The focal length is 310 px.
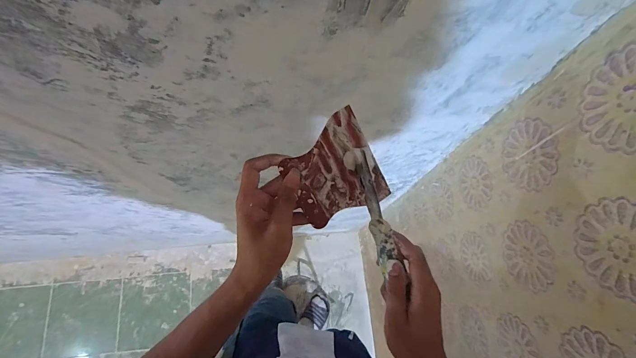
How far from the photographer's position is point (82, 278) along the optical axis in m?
1.985

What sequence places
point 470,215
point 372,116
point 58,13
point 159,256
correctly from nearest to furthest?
point 58,13 < point 372,116 < point 470,215 < point 159,256

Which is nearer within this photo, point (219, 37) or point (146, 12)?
point (146, 12)

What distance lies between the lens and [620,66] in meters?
0.320

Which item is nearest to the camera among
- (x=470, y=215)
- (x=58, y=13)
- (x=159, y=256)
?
(x=58, y=13)

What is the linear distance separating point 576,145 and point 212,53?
0.433 meters

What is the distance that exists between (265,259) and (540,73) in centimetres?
42.4

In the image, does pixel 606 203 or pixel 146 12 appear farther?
pixel 606 203

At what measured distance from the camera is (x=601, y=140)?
0.347 meters

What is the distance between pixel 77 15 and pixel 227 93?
0.160m

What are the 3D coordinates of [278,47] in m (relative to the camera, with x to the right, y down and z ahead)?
(-0.040, -0.134, 0.320)

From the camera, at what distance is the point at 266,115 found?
452 mm

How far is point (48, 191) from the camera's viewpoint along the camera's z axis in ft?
2.368

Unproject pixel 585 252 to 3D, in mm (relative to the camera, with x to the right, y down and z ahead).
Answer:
(324, 90, 381)

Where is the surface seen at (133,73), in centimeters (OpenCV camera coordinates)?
(-19.9, -11.4, 33.9)

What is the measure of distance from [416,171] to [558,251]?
41.5 centimetres

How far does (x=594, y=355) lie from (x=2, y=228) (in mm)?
1566

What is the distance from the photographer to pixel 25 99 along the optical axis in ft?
1.170

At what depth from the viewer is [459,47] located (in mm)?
348

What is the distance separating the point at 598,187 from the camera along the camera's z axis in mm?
356

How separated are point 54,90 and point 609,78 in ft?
1.976

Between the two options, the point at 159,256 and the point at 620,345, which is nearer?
the point at 620,345

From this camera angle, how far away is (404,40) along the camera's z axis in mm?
324
